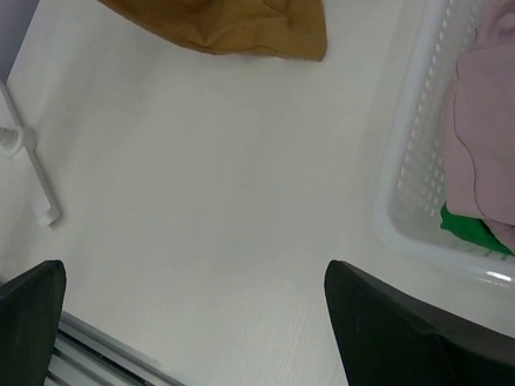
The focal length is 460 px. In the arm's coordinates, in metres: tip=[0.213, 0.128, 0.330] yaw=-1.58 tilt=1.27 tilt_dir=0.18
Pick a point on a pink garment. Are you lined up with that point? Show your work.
Pink garment: pixel (506, 106)
Where the gripper would land, going straight down: (385, 332)
Offset right in the picture ≈ 0.115 m
Offset up in the picture ≈ 0.127 m
Picture right, in the arm's axes = (cos(yaw), sin(yaw)) = (cos(-1.58), sin(-1.58)) = (-0.009, -1.000)
Picture up, in the arm's axes = (-sin(yaw), cos(yaw)) = (1.000, -0.009)
Move = offset right * picture right + offset up * picture up = 0.115 * (-0.009, -1.000) + 0.127 * (1.000, -0.009) = (0.126, -0.116) m
New position = tip + move = (0.213, 0.128) + (0.126, -0.116) = (0.339, 0.012) m
Length of the move = sqrt(0.126^2 + (-0.116)^2) = 0.171 m
Lined up (within 0.02 m)? 0.171 >= 0.02, so no
